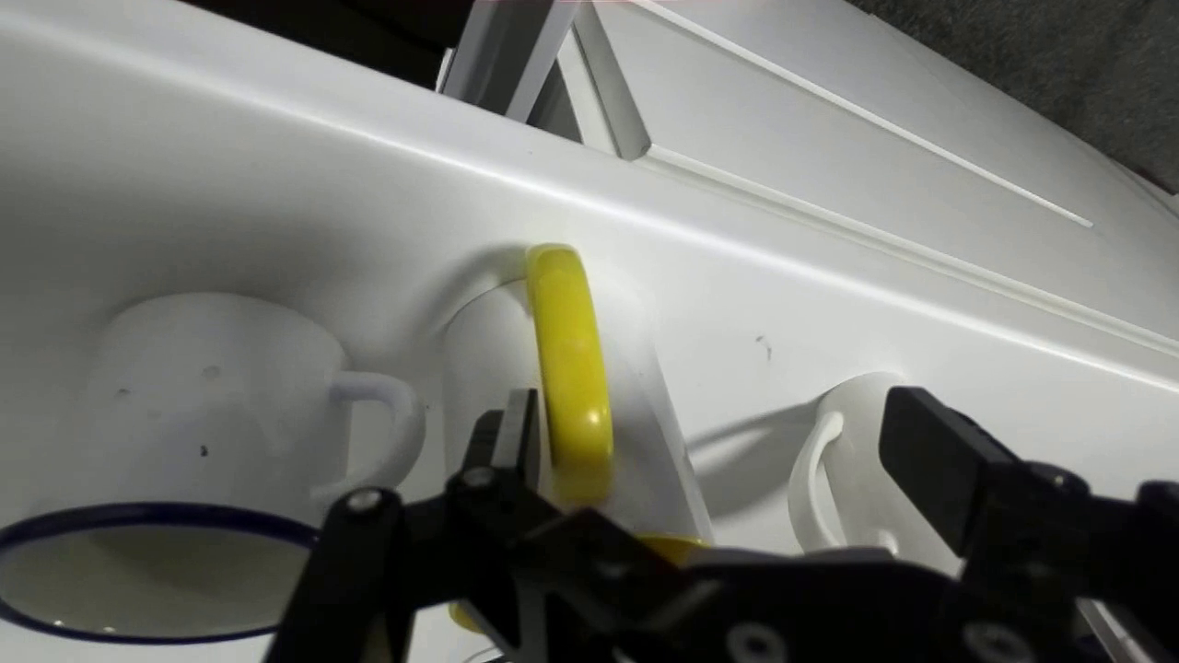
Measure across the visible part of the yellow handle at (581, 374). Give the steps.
True span: about 1.5 cm
Edges: (541, 380), (604, 371)
Span in pixels = sqrt((604 - 541)^2 + (380 - 371)^2) = 64 px
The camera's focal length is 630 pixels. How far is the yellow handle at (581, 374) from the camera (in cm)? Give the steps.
Depth = focal length * true span / span in pixels = 630 * 1.5 / 64 = 14.8 cm
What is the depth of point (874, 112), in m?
0.494
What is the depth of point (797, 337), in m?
0.272
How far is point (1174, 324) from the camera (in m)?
0.495
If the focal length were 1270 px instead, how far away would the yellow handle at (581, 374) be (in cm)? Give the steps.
Depth = focal length * true span / span in pixels = 1270 * 1.5 / 64 = 29.8 cm
